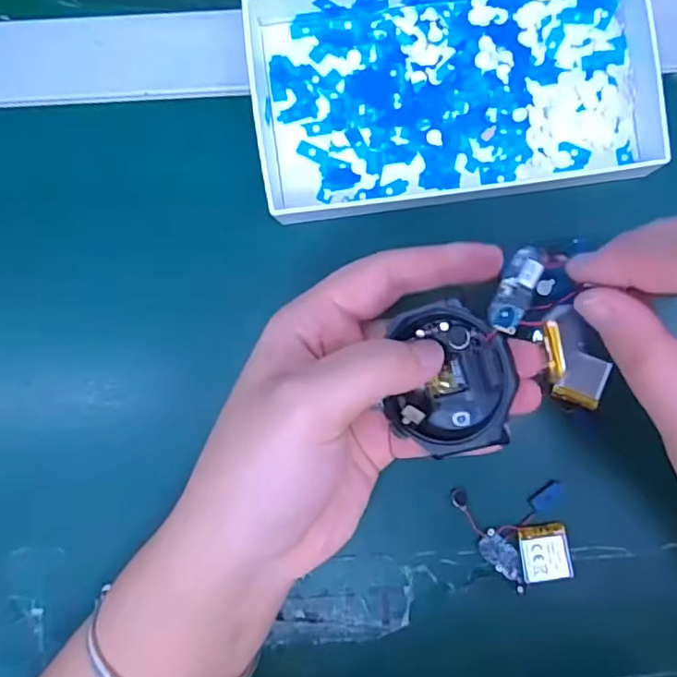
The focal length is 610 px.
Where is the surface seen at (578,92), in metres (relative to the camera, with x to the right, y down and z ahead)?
(0.111, -0.114, 0.271)

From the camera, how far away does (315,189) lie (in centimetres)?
28.8

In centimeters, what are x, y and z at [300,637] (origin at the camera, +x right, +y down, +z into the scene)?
(-1.6, 13.6, 28.8)

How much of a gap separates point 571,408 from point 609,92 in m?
0.15

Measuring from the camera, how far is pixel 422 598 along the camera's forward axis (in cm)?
28.1

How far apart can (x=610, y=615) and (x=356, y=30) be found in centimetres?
29.5

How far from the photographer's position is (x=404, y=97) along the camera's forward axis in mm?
280

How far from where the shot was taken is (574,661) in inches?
10.79

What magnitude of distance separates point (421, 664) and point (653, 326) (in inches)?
7.55

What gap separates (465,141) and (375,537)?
18.9 centimetres

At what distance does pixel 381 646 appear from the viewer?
0.28m

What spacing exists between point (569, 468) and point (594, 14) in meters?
0.21

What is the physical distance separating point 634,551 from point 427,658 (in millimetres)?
106

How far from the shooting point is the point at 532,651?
0.28 metres

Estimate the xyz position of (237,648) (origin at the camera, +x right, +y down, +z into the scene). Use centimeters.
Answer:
(-3.4, 10.8, 22.3)

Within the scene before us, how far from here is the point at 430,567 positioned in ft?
0.92

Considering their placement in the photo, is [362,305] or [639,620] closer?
[362,305]

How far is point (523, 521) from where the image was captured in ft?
0.91

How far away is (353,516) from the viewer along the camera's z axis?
9.07 inches

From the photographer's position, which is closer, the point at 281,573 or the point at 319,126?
the point at 281,573

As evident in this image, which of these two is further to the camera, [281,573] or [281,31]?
[281,31]
